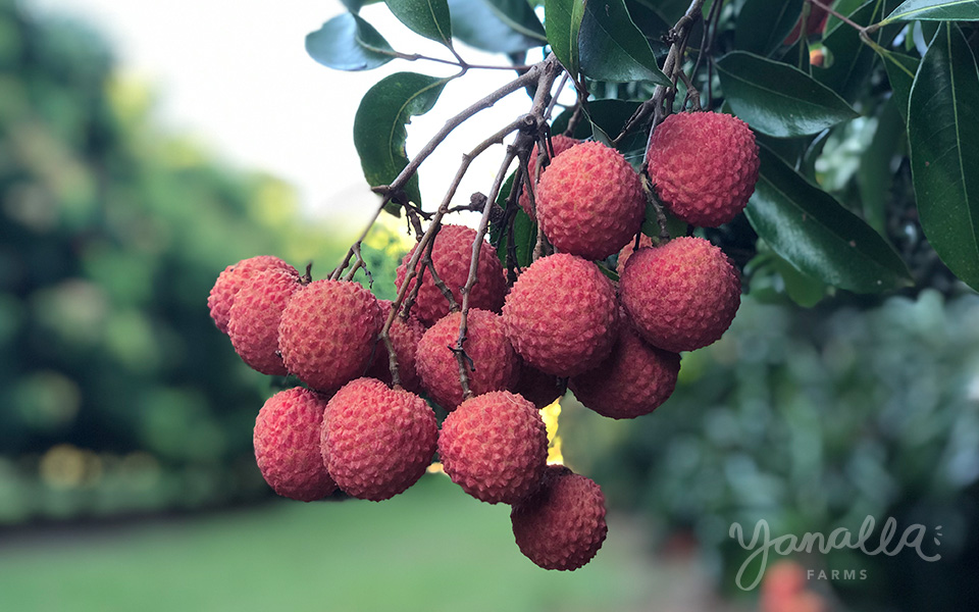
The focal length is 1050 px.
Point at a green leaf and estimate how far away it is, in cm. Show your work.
Position in the image: (821, 233)
Endpoints: (756, 186), (900, 286)
Apparent span = sqrt((900 - 756)**2 + (286 - 186)**2) = 175 px
Actual span ~ 6.3 cm
Distance from the camera = focal length * actual span / apparent span = 1050 * 6.3 / 175 = 37.8 cm
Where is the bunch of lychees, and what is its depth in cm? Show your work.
Position in the image: (498, 337)
Endpoints: (257, 455), (751, 190)
Apparent span = sqrt((751 - 257)**2 + (455 - 190)**2) = 561 px
Actual span ~ 15.6 cm
Distance from the camera = focal length * actual span / apparent span = 1050 * 15.6 / 561 = 29.2 cm
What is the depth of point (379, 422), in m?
0.28
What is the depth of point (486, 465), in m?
0.28
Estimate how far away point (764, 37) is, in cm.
41.0
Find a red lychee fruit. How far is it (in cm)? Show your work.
Position in the image: (377, 439)
Endpoints: (374, 378), (379, 500)
Apparent span = sqrt((379 - 374)**2 + (500 - 378)**2) = 122 px
Actual span ~ 3.2 cm
Distance from the camera = focal length * actual span / apparent span = 1050 * 3.2 / 122 = 27.5 cm
